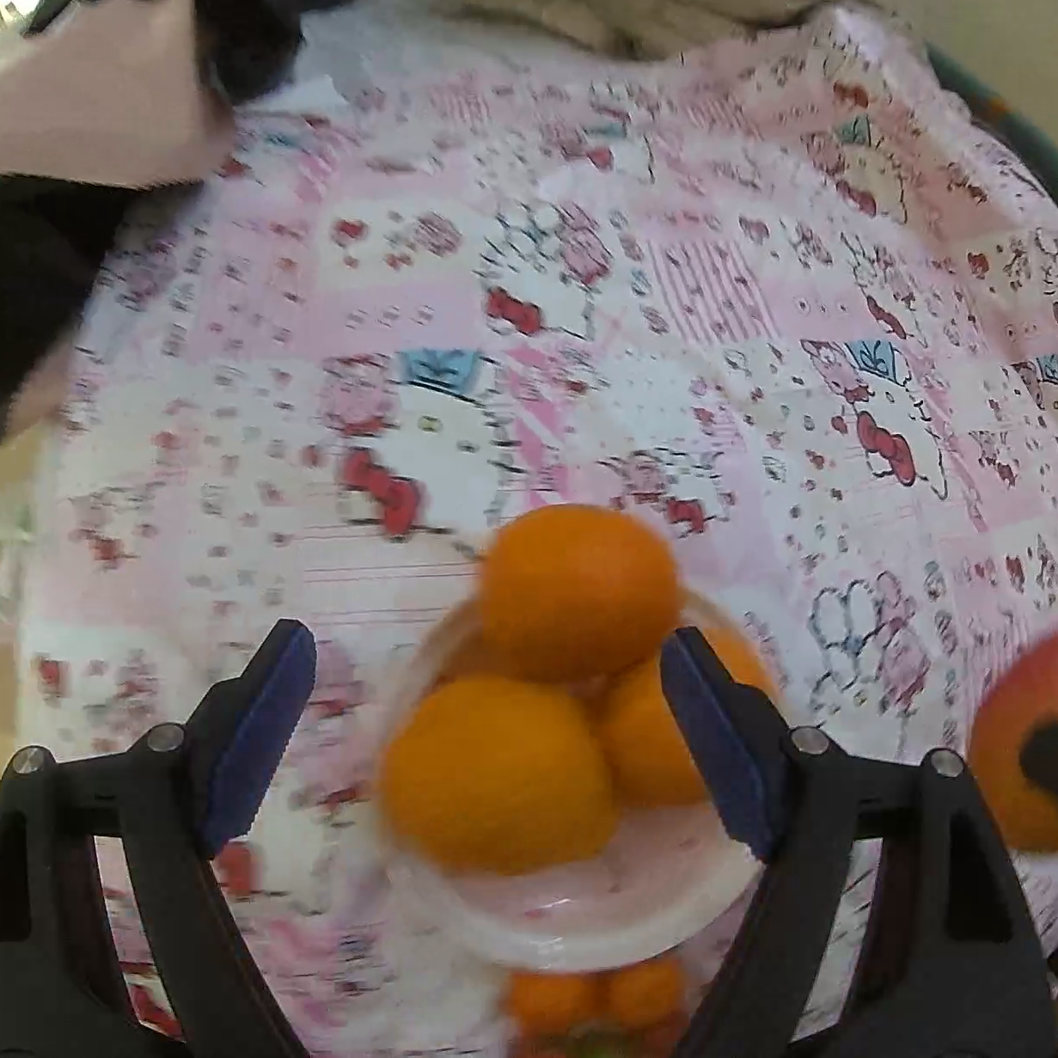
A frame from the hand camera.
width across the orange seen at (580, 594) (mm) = 77
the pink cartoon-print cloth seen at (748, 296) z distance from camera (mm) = 345
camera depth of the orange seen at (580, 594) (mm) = 180
